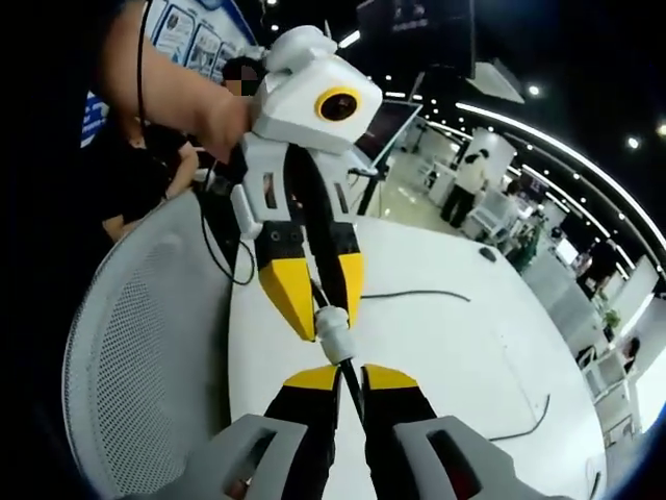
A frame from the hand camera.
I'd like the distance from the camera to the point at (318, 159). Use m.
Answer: Its depth is about 0.148 m.
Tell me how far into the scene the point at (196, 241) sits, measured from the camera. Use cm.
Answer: The point at (196, 241) sits about 27.4 cm away.
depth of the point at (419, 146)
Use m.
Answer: The point at (419, 146) sits about 4.881 m away.
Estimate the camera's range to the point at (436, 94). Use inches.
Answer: Estimated at 154.1 in.
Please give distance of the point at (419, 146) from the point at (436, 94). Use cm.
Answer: That's roughly 153.3 cm.
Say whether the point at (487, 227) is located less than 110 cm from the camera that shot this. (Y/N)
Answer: N
